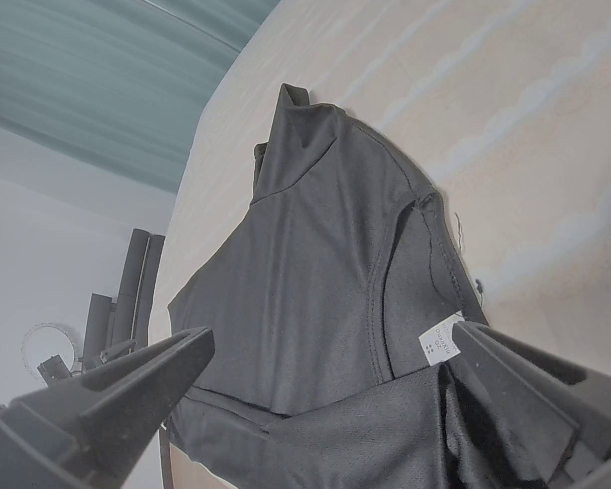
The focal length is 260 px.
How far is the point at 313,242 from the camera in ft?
0.77

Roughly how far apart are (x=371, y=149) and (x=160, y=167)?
2.46 m

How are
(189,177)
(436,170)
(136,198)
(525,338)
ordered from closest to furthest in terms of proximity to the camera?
1. (525,338)
2. (436,170)
3. (189,177)
4. (136,198)

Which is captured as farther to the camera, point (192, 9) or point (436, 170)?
point (192, 9)

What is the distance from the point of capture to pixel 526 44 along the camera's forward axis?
0.10 metres

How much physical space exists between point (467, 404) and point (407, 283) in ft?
0.25

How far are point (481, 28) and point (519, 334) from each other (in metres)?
0.22

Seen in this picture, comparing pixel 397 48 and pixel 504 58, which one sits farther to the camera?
pixel 397 48

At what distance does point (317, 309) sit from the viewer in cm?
21.1

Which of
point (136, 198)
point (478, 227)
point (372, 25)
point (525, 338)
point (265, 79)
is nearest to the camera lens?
point (525, 338)

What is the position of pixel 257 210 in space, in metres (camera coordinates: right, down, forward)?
(-0.062, -0.043, 0.329)

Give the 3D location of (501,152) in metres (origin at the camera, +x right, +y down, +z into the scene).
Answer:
(0.114, -0.050, 0.119)

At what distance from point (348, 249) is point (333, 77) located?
225mm

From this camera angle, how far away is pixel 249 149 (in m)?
0.44

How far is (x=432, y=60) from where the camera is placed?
0.539 ft

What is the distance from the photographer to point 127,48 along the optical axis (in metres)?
1.12

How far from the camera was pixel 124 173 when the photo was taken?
2.12m

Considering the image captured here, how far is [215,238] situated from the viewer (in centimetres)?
46.2

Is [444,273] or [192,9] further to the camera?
[192,9]

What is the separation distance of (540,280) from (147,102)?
2123 millimetres

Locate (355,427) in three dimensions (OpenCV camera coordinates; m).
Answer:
(0.031, 0.123, 0.156)

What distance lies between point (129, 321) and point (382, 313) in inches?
92.66

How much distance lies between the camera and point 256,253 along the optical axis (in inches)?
12.22
